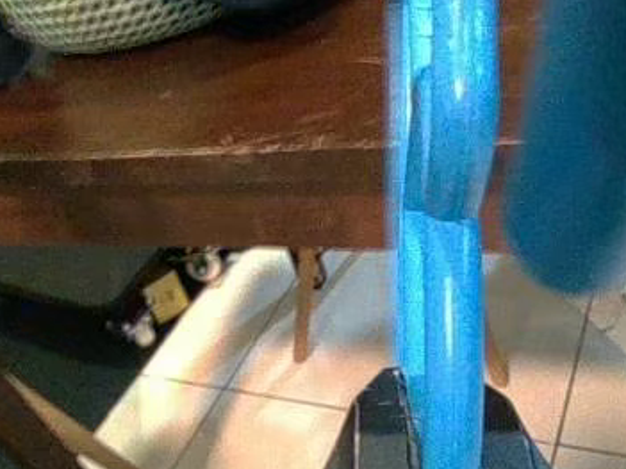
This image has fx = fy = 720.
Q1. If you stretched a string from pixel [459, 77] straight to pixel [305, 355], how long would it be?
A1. 132.4cm

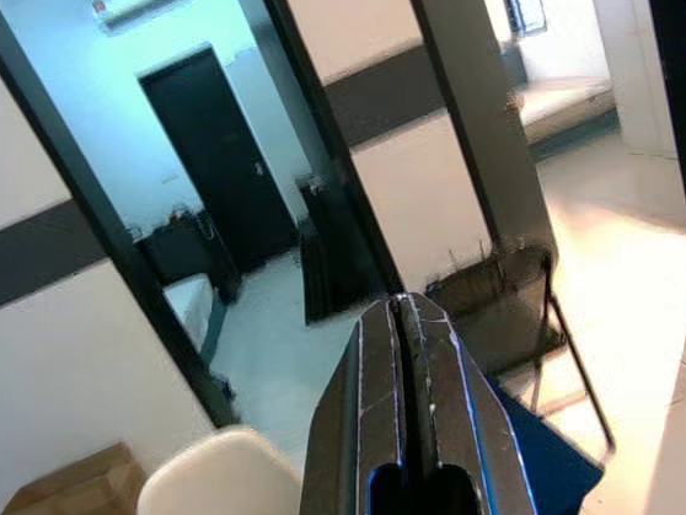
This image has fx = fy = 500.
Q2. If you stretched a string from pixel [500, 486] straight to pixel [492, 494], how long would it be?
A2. 0.2cm

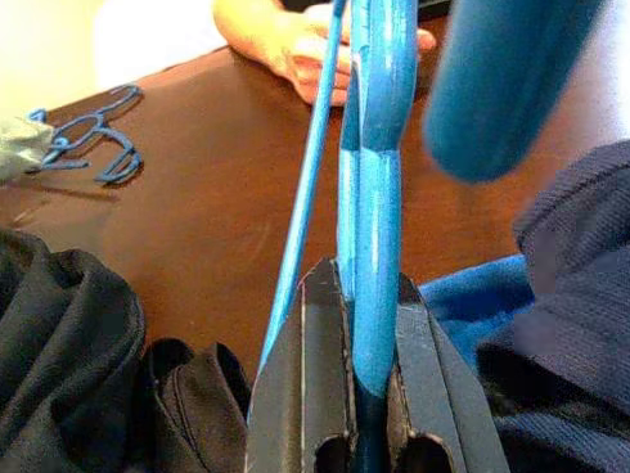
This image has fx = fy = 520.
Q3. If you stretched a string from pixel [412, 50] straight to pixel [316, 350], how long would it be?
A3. 4.6cm

